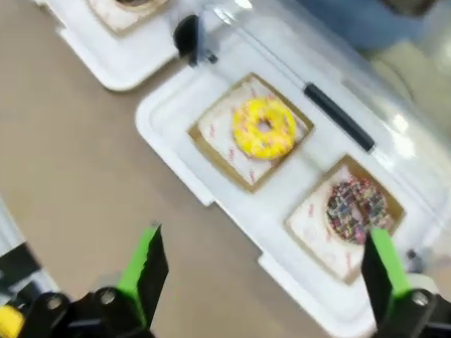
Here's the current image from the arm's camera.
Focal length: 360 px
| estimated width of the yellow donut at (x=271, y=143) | 9.2 centimetres |
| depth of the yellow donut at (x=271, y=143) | 51.0 centimetres |
